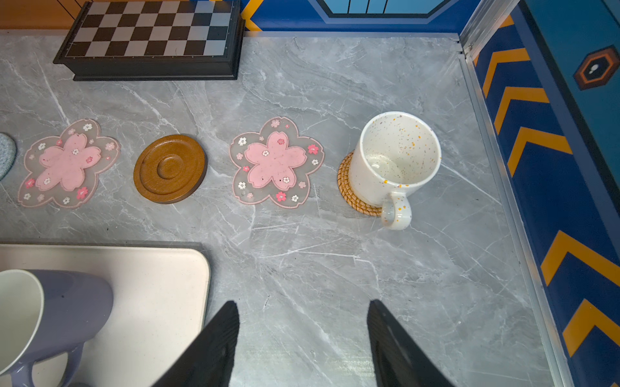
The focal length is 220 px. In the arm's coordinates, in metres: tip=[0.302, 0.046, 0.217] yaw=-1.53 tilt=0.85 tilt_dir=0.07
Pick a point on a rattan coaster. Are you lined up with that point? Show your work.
Rattan coaster: pixel (356, 203)
Going straight down, the gripper lands at: (305, 290)
Gap right in the image ≈ 0.076 m
Gap up in the image ≈ 0.110 m
Image right, in the arm's axes = (cos(yaw), sin(yaw)) = (cos(-1.53), sin(-1.53)) = (0.041, -0.999)
Image up, in the arm's axes = (-sin(yaw), cos(yaw)) = (0.999, 0.041)
Move = gap right × image right + gap up × image up = 0.076 × (0.041, -0.999) + 0.110 × (0.999, 0.041) = (0.113, -0.071) m
New position = tip + move = (0.302, 0.046) + (0.113, -0.071) = (0.415, -0.025) m
Distance to move = √(0.113² + (-0.071)²) = 0.133 m
Lined up (within 0.02 m)? 0.133 ≥ 0.02, so no
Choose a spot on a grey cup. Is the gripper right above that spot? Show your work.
Grey cup: pixel (55, 304)
Going straight down, the gripper lands at: (305, 290)
Gap right in the image ≈ -0.245 m
Gap up in the image ≈ -0.007 m
Image right, in the arm's axes = (cos(yaw), sin(yaw)) = (cos(-1.53), sin(-1.53)) = (0.041, -0.999)
Image up, in the arm's axes = (-sin(yaw), cos(yaw)) = (0.999, 0.041)
Move = gap right × image right + gap up × image up = -0.245 × (0.041, -0.999) + (-0.007) × (0.999, 0.041) = (-0.017, 0.244) m
New position = tip + move = (0.302, 0.046) + (-0.017, 0.244) = (0.285, 0.290) m
Distance to move = √((-0.017)² + 0.244²) = 0.245 m
Lined up (within 0.02 m)? 0.245 ≥ 0.02, so no
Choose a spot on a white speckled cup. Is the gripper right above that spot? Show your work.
White speckled cup: pixel (397, 155)
Going straight down, the gripper lands at: (305, 290)
Gap right in the image ≈ 0.135 m
Gap up in the image ≈ 0.170 m
Image right, in the arm's axes = (cos(yaw), sin(yaw)) = (cos(-1.53), sin(-1.53)) = (0.041, -0.999)
Image up, in the arm's axes = (-sin(yaw), cos(yaw)) = (0.999, 0.041)
Move = gap right × image right + gap up × image up = 0.135 × (0.041, -0.999) + 0.170 × (0.999, 0.041) = (0.175, -0.128) m
New position = tip + move = (0.302, 0.046) + (0.175, -0.128) = (0.477, -0.082) m
Distance to move = √(0.175² + (-0.128)²) = 0.217 m
Lined up (within 0.02 m)? 0.217 ≥ 0.02, so no
